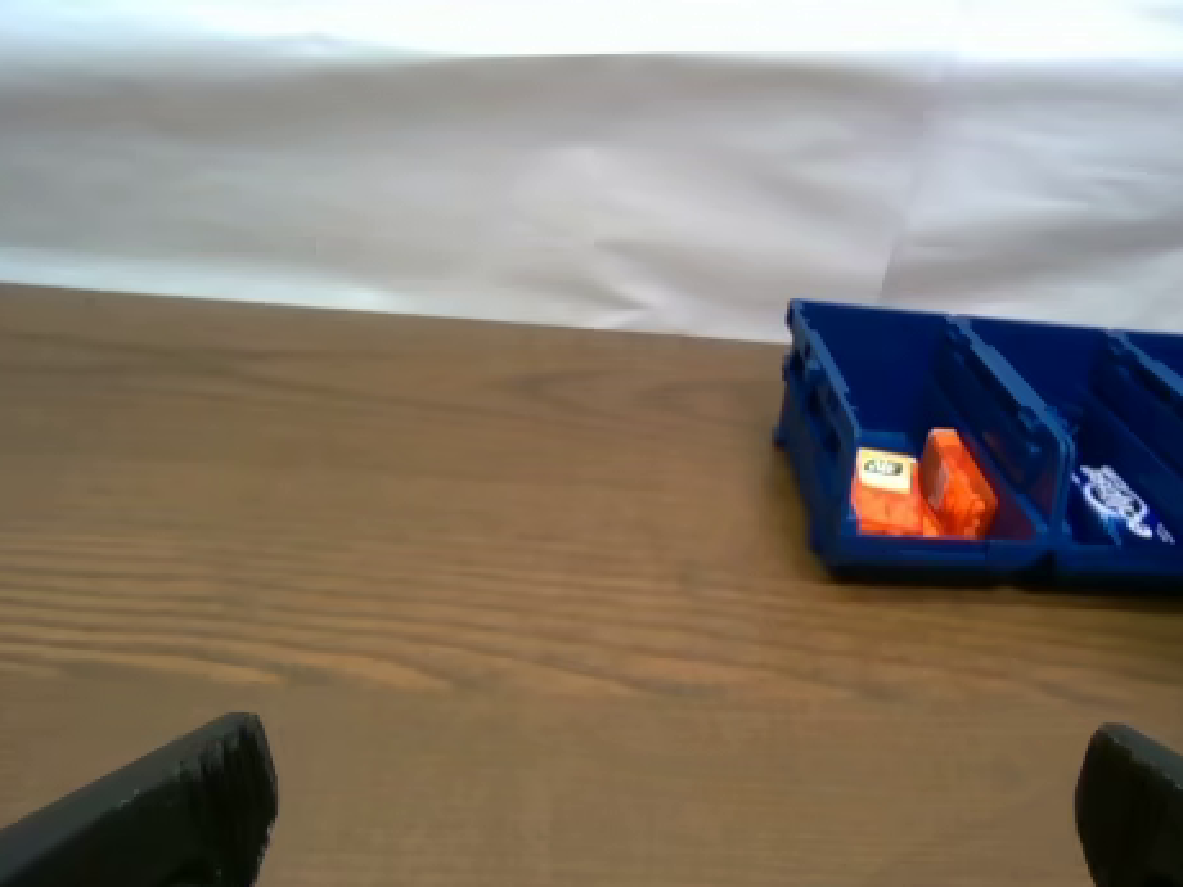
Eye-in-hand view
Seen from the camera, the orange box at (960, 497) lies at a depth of 391 mm.
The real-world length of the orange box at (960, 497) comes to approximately 52 mm.
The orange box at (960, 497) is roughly 29 mm across.
